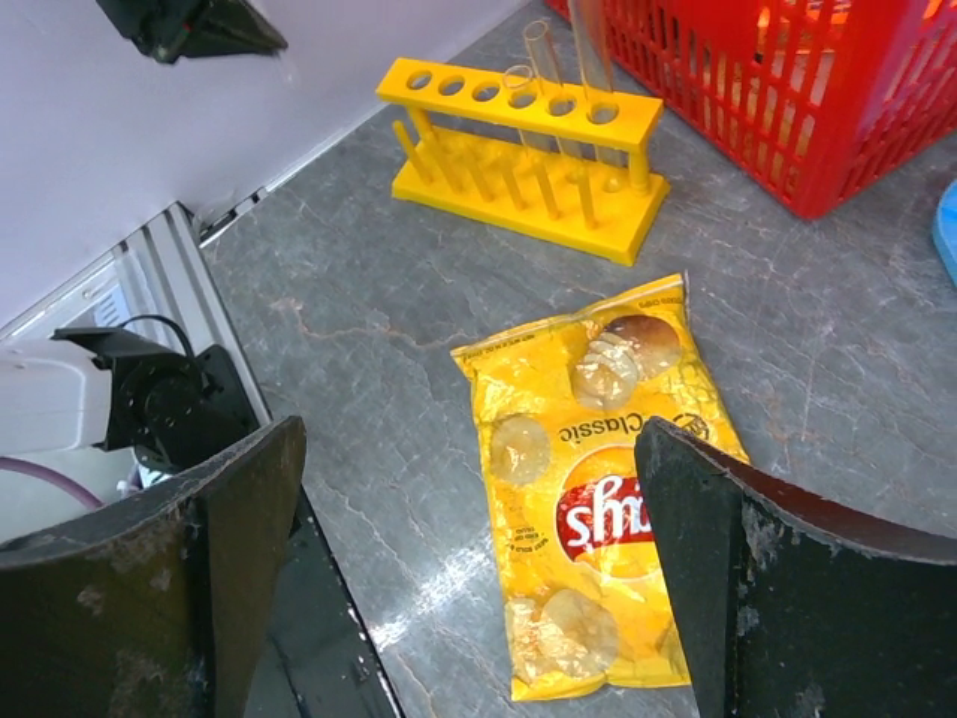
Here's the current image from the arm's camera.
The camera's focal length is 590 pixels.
Prompt: Figure out the distance from the fingertips to the red basket at <818, 93>. Use a full sentence.
Response: The separation between the fingertips and the red basket at <818, 93> measures 0.294 meters.

Prompt: Side of the blue lid at <945, 223> with respect to the end effector: left or right? Use a full sentence.
Response: Relative to my fingers, the blue lid at <945, 223> is on my right.

Prompt: What about the chips bag at <565, 388>, within 0.12 meters of the jaw tips? Yes or no?
Response: No.

Prompt: The yellow rack at <586, 205> closer than 0.7 meters to the fingertips? Yes or no?
Response: Yes.

Prompt: If we only count the gripper's forward direction, how far is the blue lid at <945, 223> from the fingertips? Use a full sentence.
Response: The axial distance from the jaws to the blue lid at <945, 223> is 0.222 meters.

